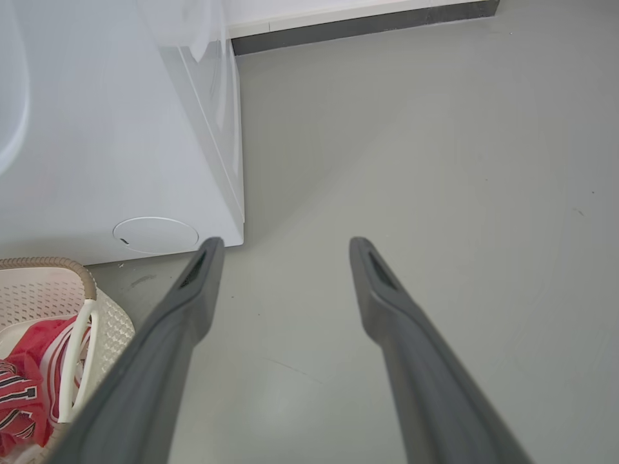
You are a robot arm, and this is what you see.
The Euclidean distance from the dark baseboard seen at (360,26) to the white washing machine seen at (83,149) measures 76.7cm.
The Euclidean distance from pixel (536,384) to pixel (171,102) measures 52.1cm.
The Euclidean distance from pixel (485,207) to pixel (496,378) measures 26.6cm.
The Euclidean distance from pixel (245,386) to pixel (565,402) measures 39.6cm.
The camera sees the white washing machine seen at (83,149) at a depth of 28.3cm.
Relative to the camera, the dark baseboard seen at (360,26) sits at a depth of 80.7cm.
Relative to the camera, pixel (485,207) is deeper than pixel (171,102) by 28.8cm.
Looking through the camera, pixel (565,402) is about 40.1cm away.
